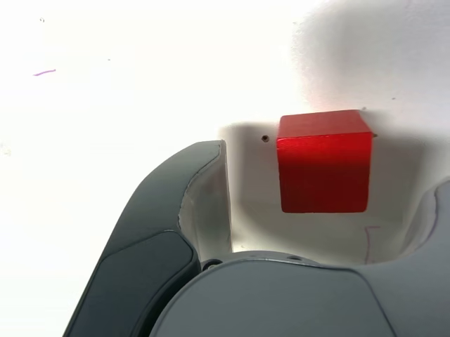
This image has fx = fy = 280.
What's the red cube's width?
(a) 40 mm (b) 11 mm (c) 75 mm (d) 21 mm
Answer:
(a)
